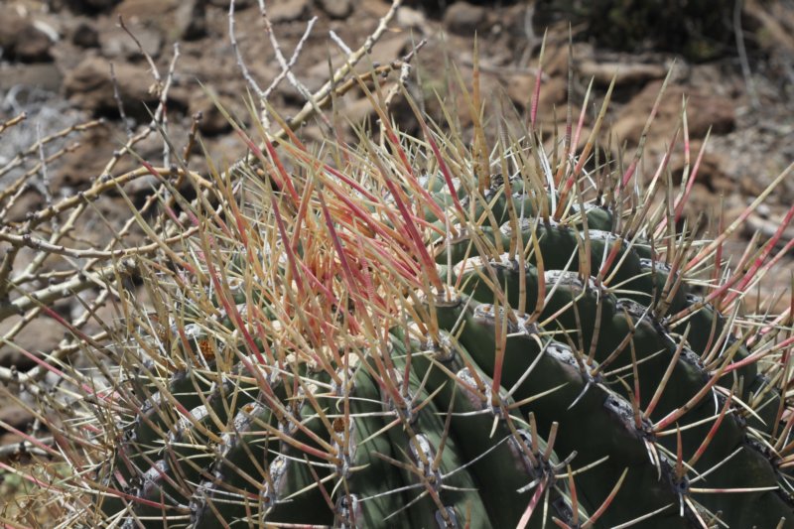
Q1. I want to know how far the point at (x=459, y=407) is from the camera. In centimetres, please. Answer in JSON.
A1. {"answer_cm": 87.2}

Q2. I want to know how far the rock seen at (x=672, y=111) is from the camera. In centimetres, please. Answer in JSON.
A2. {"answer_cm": 171.6}

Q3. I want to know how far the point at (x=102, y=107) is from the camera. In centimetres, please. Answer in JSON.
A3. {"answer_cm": 178.6}

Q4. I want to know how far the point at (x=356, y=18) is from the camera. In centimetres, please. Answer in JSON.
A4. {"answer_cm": 206.4}

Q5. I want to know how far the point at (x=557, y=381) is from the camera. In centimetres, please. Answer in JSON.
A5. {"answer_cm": 88.0}

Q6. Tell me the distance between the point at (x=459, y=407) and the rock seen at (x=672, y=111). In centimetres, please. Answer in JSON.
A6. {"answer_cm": 94.3}

